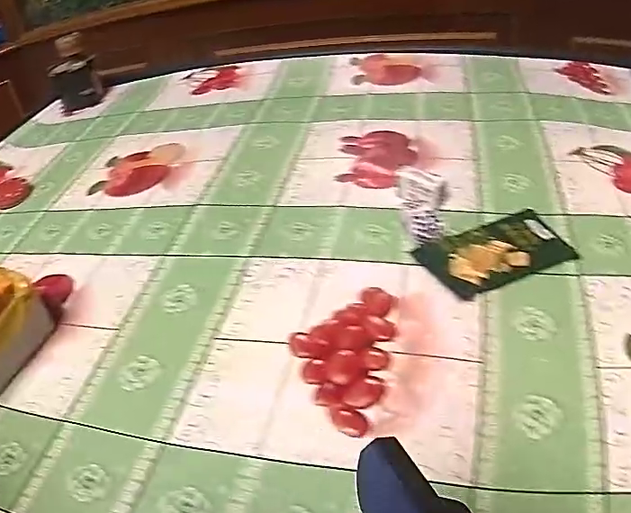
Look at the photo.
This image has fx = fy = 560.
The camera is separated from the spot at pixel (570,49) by 1.13 m.
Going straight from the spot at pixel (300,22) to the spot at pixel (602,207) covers 1.02 m.
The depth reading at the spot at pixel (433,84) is 0.52 m.
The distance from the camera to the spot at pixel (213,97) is 0.57 m.
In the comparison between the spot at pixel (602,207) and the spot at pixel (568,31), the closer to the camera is the spot at pixel (602,207).
